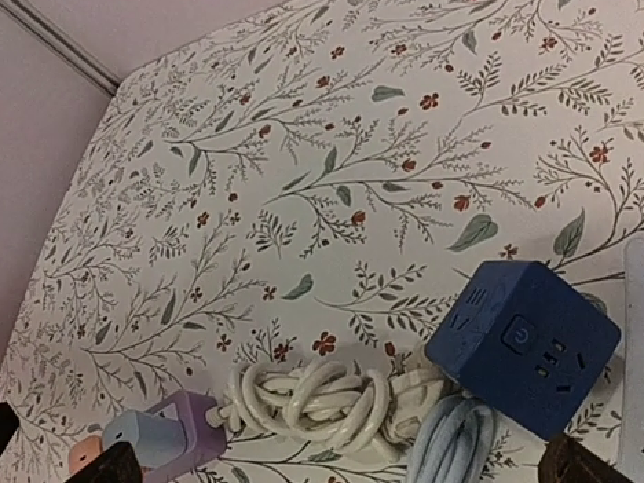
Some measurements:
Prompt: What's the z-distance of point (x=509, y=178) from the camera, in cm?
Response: 28.5 cm

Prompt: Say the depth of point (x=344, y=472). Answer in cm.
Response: 25.9 cm

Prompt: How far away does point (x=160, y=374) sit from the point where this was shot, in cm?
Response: 38.2 cm

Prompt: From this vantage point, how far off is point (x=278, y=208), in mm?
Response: 390 mm

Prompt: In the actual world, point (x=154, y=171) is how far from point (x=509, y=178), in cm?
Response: 41.7 cm

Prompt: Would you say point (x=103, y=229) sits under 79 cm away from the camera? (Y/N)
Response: Y

